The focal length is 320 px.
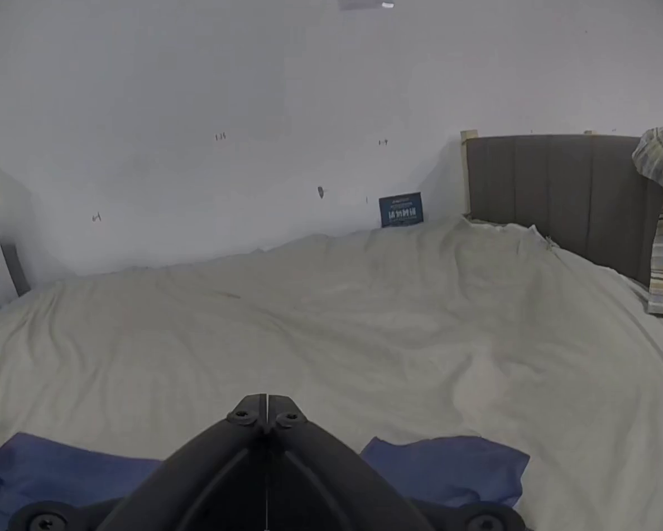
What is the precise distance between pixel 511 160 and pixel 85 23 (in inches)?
68.78

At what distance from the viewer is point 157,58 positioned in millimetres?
939

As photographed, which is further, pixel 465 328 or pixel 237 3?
pixel 237 3

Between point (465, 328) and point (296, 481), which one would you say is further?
point (465, 328)

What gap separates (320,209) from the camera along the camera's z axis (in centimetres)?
120.8

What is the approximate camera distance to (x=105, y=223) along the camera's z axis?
1.117 meters

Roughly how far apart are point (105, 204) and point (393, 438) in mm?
1360

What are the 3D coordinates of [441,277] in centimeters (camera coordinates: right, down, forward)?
(24.6, 2.6, 68.6)

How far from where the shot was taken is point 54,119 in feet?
3.047

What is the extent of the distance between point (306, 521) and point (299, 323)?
0.527 meters

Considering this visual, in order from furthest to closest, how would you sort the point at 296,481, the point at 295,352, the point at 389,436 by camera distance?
the point at 295,352 → the point at 389,436 → the point at 296,481

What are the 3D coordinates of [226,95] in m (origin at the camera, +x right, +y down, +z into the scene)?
(-0.372, -0.643, 1.034)

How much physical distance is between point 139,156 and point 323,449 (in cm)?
132.9

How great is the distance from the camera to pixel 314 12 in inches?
38.12

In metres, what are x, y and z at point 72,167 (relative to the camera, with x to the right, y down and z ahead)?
(-1.112, -0.437, 1.016)

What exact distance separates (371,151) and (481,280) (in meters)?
0.719

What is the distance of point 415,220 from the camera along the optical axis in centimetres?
125.8

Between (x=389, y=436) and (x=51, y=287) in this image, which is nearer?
(x=389, y=436)

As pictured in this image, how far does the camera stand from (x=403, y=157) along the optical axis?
118.0cm

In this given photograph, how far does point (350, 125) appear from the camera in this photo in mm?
1124

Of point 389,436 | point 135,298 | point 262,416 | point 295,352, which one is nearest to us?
point 262,416

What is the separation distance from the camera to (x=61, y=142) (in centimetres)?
97.0

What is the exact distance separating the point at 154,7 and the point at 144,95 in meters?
0.402
